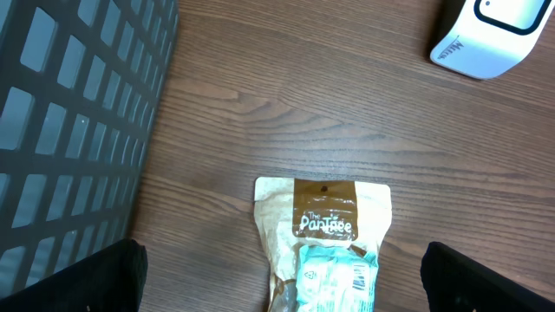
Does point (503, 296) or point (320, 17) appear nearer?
point (503, 296)

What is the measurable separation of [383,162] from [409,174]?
36 mm

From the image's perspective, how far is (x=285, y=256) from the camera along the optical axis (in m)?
0.28

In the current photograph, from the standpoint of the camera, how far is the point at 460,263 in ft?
0.25

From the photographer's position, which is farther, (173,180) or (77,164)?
(173,180)

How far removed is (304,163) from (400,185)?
12.0 centimetres

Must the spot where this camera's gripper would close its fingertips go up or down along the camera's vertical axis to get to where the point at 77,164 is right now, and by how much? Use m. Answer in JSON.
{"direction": "up", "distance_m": 0.029}

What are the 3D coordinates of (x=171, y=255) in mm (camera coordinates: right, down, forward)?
(-121, 112, 317)

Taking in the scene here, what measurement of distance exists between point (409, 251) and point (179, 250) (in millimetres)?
269

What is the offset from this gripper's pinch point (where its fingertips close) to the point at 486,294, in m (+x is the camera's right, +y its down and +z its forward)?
(0.050, -0.001, -0.030)

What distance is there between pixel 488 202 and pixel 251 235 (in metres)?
0.30

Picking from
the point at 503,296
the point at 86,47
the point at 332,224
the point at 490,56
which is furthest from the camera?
the point at 490,56

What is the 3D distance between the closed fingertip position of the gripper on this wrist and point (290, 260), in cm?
20.0

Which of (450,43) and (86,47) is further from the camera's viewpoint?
(450,43)

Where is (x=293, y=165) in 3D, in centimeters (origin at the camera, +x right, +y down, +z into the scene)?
(1.8, 1.1, 33.7)

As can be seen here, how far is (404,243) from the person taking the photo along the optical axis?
1.099ft

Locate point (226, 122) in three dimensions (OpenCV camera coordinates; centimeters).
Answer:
(-6.2, -4.1, 33.7)

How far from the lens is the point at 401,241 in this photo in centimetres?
33.5

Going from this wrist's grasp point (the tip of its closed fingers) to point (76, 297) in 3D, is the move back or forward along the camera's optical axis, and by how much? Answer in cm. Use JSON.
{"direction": "back", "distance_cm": 2.9}

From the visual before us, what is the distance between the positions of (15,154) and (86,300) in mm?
92

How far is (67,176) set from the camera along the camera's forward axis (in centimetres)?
16.1

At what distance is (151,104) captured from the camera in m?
0.27

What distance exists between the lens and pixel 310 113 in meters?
0.34

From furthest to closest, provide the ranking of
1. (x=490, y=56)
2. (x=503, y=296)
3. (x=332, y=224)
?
(x=490, y=56) > (x=332, y=224) > (x=503, y=296)

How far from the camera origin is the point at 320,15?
360 millimetres

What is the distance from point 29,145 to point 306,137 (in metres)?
0.26

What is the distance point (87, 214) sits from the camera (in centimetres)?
19.3
